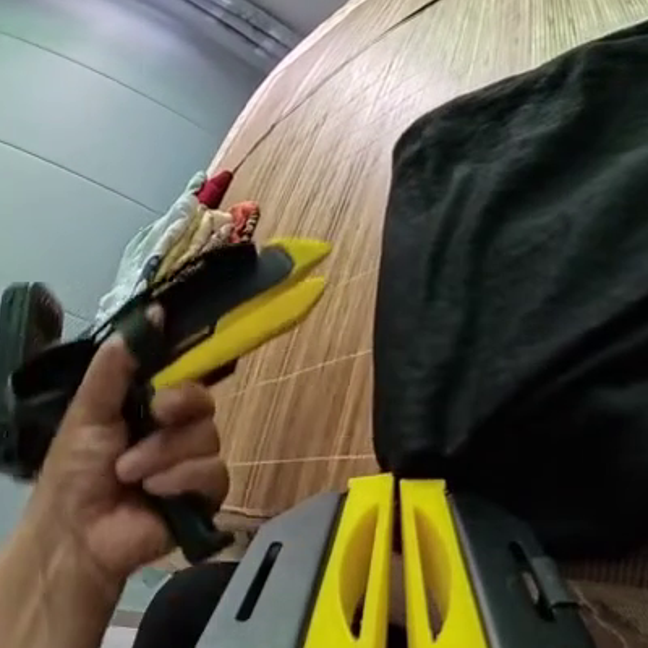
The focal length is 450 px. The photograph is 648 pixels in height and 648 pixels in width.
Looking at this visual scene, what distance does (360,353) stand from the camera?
0.330 metres

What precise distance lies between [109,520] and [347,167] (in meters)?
0.478

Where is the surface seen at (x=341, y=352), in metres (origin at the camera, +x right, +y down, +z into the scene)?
(0.013, 0.021, 0.353)

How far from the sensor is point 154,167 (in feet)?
7.586

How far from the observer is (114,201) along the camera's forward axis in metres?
2.152

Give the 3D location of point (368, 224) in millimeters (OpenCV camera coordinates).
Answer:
(38, -93, 431)

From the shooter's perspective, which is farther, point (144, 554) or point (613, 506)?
point (144, 554)

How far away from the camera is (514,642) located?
0.057 meters

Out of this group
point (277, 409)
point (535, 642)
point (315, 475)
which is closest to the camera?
point (535, 642)

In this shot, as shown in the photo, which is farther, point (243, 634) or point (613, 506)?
point (613, 506)

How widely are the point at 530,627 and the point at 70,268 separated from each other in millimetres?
2267

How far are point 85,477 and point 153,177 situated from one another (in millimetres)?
2382

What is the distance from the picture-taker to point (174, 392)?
198 mm

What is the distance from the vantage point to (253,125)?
1.358 meters

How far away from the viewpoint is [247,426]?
426mm

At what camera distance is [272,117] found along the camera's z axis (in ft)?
3.825

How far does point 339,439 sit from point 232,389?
8.81 inches

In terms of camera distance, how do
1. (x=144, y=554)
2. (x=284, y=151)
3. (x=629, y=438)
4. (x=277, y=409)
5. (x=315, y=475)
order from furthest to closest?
(x=284, y=151)
(x=277, y=409)
(x=315, y=475)
(x=144, y=554)
(x=629, y=438)

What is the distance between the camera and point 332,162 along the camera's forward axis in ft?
2.003

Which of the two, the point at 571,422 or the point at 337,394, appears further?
the point at 337,394

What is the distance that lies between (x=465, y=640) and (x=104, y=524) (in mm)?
185

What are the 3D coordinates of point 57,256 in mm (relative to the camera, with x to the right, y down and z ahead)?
(-1177, -379, 1943)

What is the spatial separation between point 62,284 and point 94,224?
0.321m
